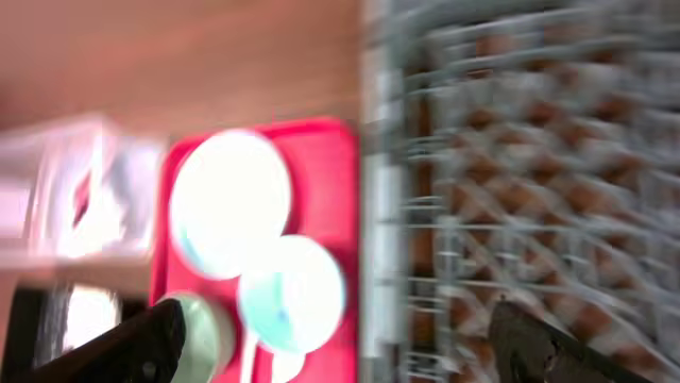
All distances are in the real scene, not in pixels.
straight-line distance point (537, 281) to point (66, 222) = 695 millimetres
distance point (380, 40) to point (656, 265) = 287 millimetres
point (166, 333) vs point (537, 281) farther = point (537, 281)
